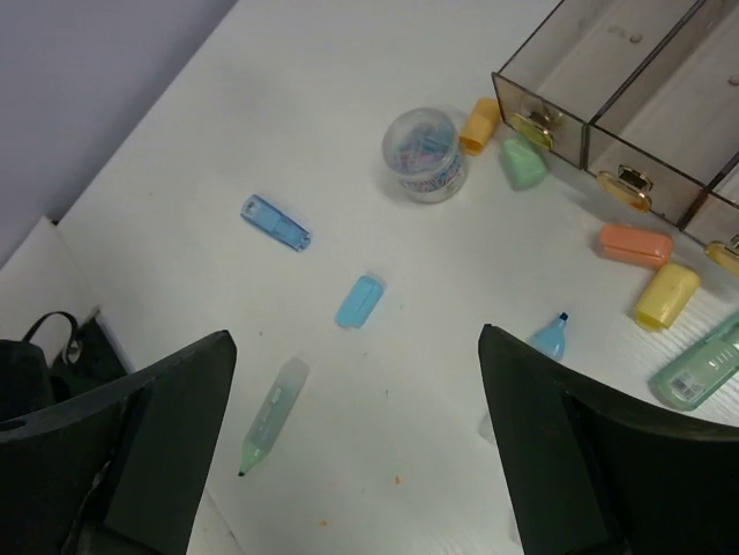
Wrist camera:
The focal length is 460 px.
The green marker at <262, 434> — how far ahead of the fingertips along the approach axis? Roughly 6.8 centimetres.
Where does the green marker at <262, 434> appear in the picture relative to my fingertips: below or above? Below.
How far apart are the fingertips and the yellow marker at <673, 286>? Roughly 24.7 centimetres.
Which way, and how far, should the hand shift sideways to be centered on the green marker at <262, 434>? Left: 8.7 centimetres.
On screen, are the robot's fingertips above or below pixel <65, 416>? Above.
